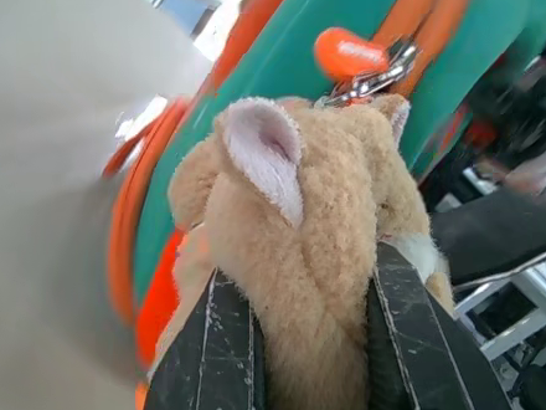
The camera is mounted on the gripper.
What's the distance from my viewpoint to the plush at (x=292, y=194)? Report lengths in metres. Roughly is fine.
approximately 0.07 metres

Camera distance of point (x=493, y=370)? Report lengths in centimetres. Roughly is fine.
approximately 6 centimetres

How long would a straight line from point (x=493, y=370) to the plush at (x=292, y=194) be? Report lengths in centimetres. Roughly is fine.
approximately 4 centimetres

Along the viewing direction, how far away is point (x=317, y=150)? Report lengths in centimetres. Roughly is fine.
approximately 8 centimetres

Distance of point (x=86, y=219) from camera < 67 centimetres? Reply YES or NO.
YES

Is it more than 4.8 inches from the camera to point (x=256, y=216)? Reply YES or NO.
NO

